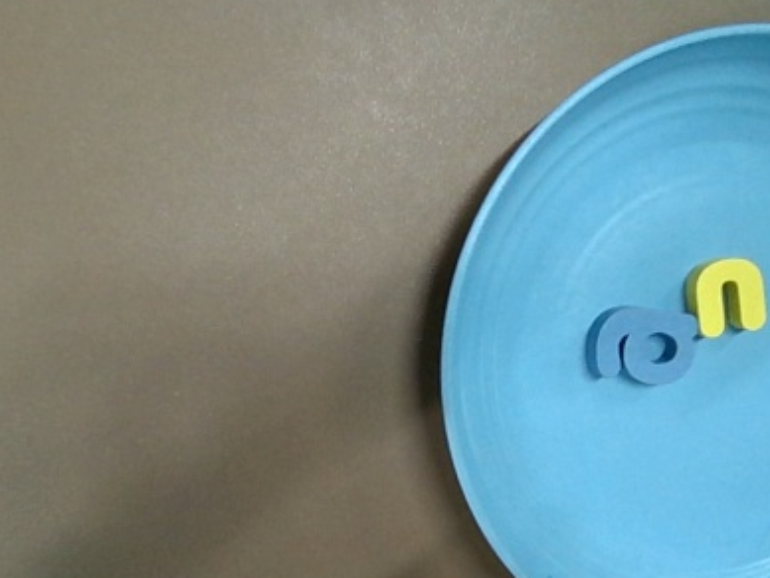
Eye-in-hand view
The yellow u-shaped letter at (723, 284) is approximately 0.025 m in width.
